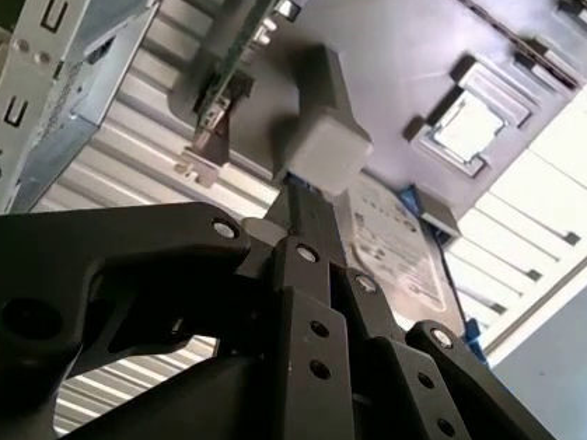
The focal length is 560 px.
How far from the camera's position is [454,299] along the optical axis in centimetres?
31.1

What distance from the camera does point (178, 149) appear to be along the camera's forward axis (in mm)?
379

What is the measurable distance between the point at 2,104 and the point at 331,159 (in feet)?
0.401

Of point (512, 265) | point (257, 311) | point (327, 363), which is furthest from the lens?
point (512, 265)

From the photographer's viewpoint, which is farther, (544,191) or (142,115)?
(544,191)

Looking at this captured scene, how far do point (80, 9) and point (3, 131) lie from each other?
53 mm

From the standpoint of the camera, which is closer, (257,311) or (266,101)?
(257,311)

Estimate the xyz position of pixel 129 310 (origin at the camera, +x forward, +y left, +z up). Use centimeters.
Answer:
(9.8, 2.9, -1.6)

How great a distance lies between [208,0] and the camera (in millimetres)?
331

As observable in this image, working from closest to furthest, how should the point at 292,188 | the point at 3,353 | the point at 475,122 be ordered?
1. the point at 3,353
2. the point at 292,188
3. the point at 475,122

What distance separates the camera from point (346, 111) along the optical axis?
24.3cm

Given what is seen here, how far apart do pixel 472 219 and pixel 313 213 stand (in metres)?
0.290

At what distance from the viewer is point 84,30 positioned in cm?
18.2

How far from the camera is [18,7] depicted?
20.6 cm

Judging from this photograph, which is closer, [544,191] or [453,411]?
[453,411]

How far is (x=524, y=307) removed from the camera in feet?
1.484

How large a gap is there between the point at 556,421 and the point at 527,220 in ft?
5.436

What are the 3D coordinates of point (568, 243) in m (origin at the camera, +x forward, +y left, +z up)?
(0.421, -0.208, -0.018)

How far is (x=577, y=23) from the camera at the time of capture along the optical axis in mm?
327

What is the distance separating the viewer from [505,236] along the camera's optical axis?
417mm

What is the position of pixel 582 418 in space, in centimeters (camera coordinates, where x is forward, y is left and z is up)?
(176.4, -92.3, -63.5)

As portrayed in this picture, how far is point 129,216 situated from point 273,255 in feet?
0.107

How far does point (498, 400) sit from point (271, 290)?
46mm
